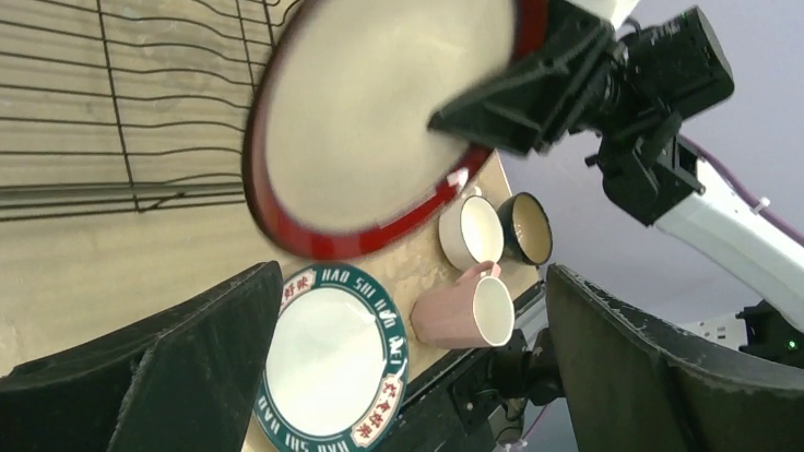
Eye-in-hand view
- Hey, quick one: is the teal lettered plate @ (334, 378) or the glossy plate @ (424, 10) closer to the gripper's fingertips?
[1] the glossy plate [2] the teal lettered plate
- 1
- Moving the gripper 290 mm ahead, are its fingertips carried past the pink mug @ (462, 316)?
[1] No [2] Yes
- 2
- To get to the teal lettered plate @ (334, 378) in this view, which way must the pink mug @ (462, 316) slide, left or right?
[1] right [2] left
- 2
- which way does the glossy plate @ (424, 10) move in the image to get to the pink mug @ (462, 316), up or down?
[1] up [2] down
- 2
